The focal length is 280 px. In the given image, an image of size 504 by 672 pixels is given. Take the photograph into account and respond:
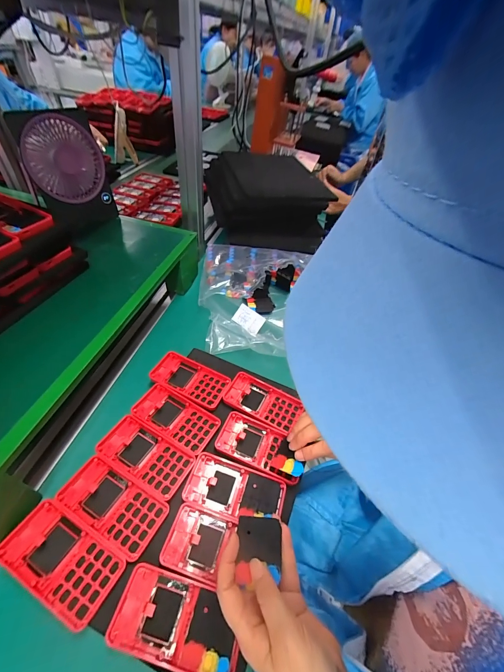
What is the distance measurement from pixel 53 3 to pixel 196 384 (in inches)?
26.85

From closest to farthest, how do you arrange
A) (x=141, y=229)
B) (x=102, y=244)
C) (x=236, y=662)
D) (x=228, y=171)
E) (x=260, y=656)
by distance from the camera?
(x=260, y=656), (x=236, y=662), (x=102, y=244), (x=141, y=229), (x=228, y=171)

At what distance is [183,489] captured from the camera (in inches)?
13.46

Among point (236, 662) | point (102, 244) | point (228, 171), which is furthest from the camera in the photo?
point (228, 171)

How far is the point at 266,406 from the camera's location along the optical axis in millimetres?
439

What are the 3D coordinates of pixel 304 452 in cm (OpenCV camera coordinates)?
(6.5, 14.5, 34.3)

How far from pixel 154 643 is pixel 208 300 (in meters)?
0.49

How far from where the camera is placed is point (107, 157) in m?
1.08

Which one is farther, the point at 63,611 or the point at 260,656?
the point at 63,611

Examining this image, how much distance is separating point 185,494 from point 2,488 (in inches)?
7.30

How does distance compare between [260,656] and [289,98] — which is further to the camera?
[289,98]

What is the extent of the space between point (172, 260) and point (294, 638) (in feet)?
1.75

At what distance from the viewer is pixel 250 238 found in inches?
30.05

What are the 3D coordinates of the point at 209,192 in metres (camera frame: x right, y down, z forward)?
(-0.161, -0.536, 1.049)

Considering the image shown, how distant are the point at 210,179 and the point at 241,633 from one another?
1.13 metres

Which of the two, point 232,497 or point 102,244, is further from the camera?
point 102,244

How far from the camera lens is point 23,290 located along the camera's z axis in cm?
39.4

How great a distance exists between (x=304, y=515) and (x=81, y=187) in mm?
716

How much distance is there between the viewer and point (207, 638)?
0.848ft

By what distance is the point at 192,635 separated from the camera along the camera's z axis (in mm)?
259

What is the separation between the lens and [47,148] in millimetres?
521

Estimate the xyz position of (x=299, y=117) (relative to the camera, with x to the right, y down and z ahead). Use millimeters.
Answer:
(190, -881, 1137)

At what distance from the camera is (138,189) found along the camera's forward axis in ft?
3.23
